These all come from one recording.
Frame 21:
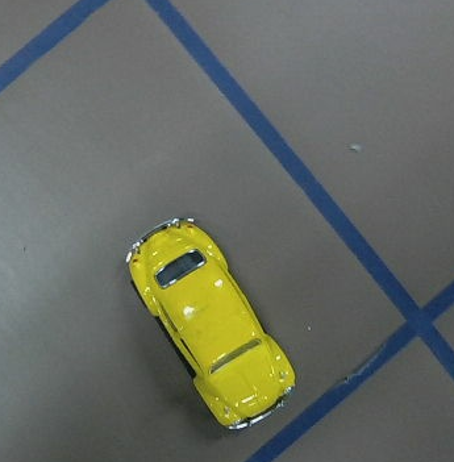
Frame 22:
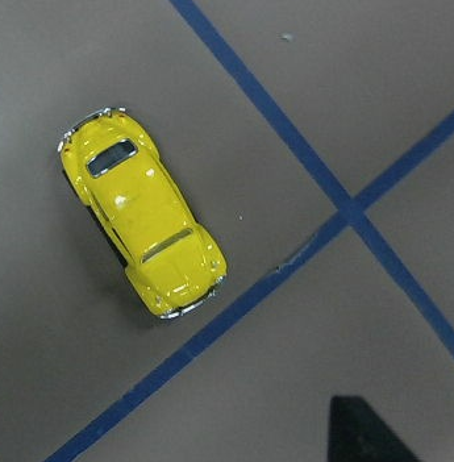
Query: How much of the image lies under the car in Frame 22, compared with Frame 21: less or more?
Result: more
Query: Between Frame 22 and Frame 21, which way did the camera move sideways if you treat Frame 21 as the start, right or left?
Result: right
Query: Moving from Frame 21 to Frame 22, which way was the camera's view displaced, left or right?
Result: right
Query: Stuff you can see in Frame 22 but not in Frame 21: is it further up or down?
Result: down
